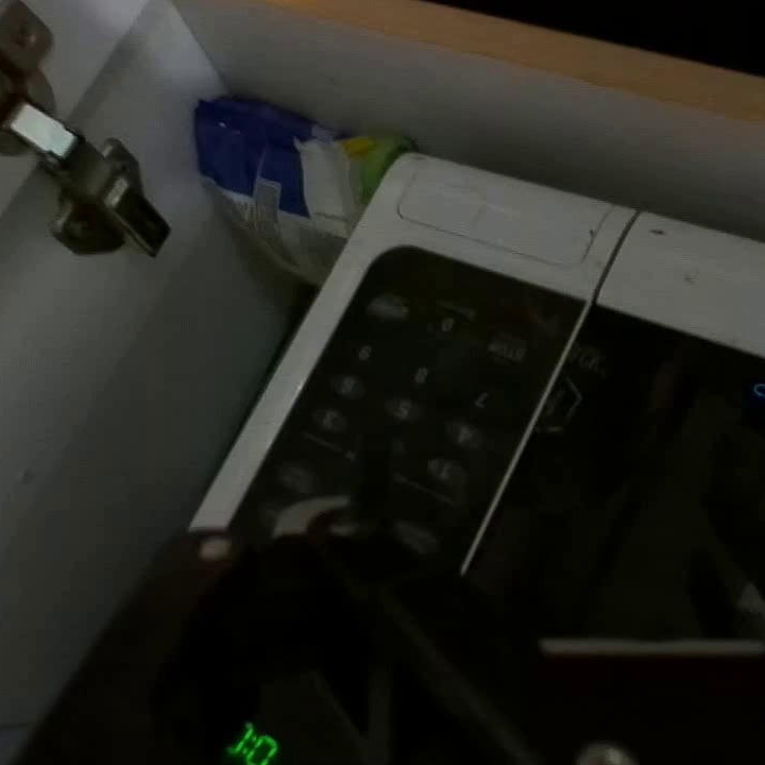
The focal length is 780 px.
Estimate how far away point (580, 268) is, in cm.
26.3
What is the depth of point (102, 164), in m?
0.301
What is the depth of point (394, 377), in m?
0.268
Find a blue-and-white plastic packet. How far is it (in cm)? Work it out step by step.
Location: (284, 175)
Edge pixels: (269, 258), (305, 118)
Apparent size = √((305 - 269)² + (258 - 118)²) = 145 px
True size ≈ 7.3 cm
Depth = focal length × true size / apparent size = 780 × 7.3 / 145 = 39.3 cm
